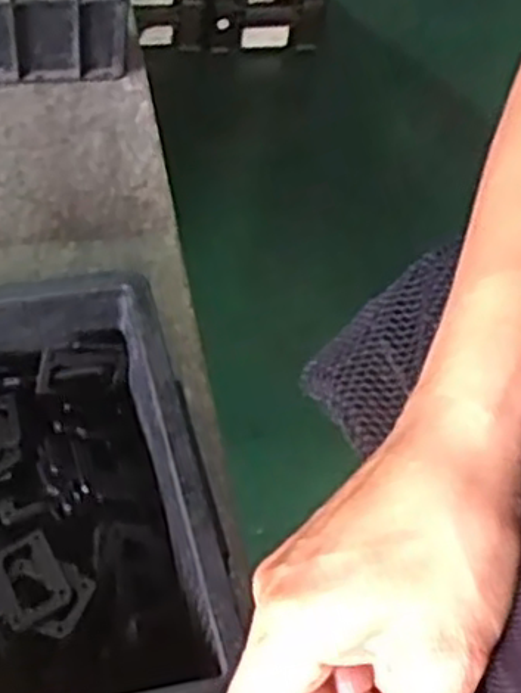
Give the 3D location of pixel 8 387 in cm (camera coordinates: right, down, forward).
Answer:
(-14.3, 2.3, 51.7)

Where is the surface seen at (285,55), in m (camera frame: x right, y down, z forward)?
(0.055, -0.665, 2.147)

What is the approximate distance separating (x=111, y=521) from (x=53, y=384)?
95 millimetres

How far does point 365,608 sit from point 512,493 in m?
0.051

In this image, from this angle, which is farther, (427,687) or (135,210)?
(135,210)

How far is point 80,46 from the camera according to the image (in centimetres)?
76.7

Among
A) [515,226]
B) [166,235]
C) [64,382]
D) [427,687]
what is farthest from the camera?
[166,235]

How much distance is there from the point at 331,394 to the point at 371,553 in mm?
126

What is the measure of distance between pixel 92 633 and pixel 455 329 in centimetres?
25.4

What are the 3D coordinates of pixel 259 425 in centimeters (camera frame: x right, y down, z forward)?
(-0.4, 13.3, 155.8)

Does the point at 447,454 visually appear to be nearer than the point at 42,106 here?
Yes

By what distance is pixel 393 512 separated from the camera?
0.837 feet

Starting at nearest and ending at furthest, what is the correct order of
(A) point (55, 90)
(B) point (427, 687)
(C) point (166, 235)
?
(B) point (427, 687), (C) point (166, 235), (A) point (55, 90)

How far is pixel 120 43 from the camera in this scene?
0.781 metres

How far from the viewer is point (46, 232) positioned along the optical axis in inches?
27.11

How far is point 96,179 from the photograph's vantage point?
0.742m

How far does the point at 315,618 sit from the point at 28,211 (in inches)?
20.58

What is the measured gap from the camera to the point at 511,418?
0.862 ft

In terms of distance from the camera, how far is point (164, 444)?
0.463m

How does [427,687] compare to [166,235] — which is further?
[166,235]

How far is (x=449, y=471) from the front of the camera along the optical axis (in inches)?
10.12

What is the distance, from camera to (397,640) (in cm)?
24.8

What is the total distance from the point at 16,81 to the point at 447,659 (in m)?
0.671
